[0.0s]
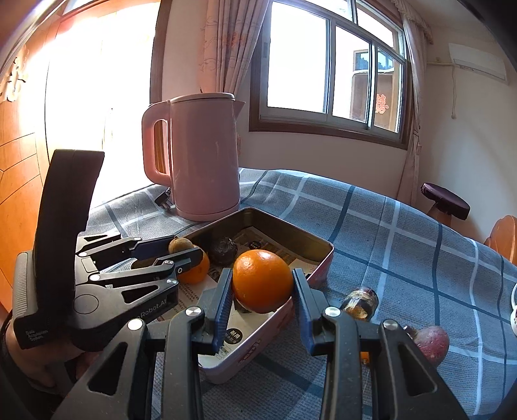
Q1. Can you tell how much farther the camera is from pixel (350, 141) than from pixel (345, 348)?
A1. 51 in

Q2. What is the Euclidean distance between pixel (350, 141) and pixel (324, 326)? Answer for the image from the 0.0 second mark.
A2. 63 in

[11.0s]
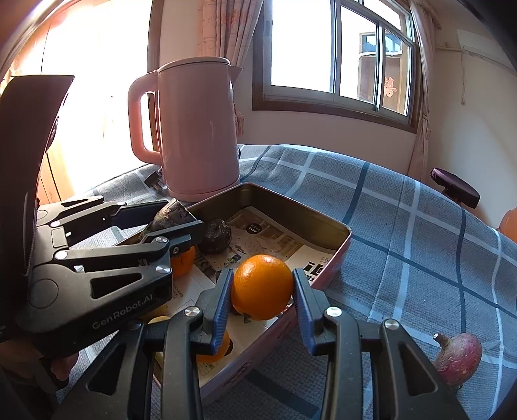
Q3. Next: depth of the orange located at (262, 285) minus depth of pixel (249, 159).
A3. -13 in

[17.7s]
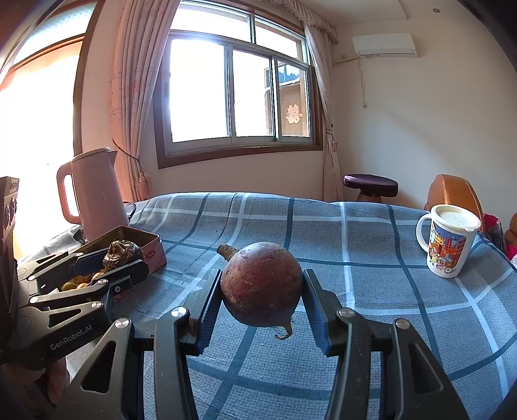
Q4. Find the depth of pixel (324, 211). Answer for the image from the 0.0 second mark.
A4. 15 in

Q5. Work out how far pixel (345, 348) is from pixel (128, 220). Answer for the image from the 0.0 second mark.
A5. 16 in

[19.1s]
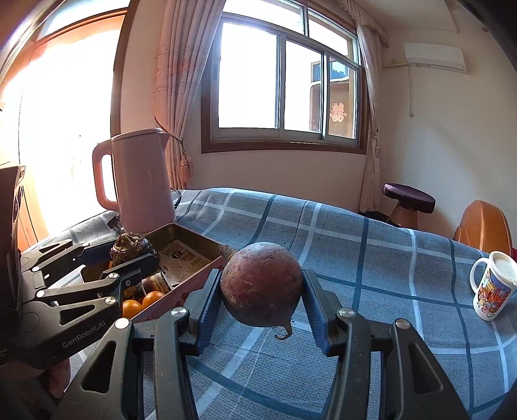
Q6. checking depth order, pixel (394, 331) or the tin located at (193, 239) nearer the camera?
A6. pixel (394, 331)

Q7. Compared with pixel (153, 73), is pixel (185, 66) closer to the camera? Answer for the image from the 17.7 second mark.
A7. no

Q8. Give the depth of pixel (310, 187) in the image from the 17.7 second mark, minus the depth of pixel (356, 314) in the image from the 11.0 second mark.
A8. 82 in

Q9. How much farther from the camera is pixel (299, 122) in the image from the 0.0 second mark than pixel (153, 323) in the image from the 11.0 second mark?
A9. 43 in

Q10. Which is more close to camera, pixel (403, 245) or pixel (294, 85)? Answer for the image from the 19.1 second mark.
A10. pixel (403, 245)

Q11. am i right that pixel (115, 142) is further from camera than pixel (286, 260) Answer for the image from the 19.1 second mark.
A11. yes

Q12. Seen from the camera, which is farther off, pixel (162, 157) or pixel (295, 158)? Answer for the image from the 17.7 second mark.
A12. pixel (295, 158)

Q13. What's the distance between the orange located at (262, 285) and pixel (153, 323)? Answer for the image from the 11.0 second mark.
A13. 2 in

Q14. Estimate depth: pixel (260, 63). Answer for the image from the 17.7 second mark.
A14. 57 in

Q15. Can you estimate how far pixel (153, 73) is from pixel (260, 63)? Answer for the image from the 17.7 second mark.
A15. 45 in

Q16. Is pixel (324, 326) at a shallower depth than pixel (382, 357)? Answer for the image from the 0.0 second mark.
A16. no

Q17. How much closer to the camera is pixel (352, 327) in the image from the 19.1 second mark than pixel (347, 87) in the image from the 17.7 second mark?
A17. 73 in

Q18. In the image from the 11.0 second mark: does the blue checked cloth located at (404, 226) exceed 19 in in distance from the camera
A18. no

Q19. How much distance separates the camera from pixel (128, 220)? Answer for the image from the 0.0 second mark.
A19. 13 in

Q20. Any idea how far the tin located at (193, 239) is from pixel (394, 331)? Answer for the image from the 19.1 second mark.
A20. 12 in

